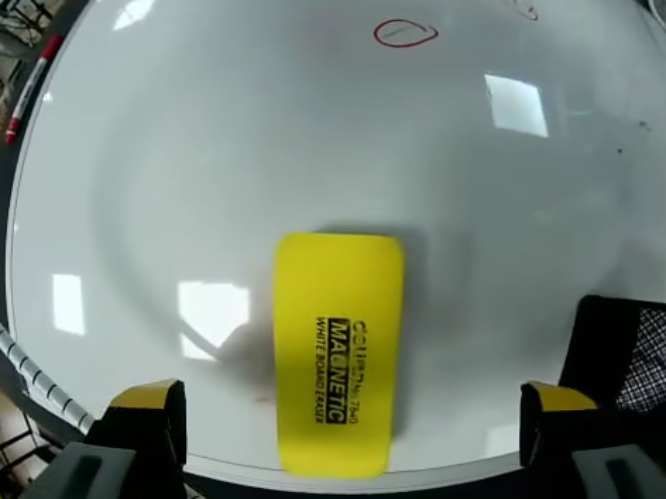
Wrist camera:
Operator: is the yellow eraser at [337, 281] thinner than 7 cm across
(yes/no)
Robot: yes
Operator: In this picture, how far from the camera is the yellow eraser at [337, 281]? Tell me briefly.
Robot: The depth is 11 cm.
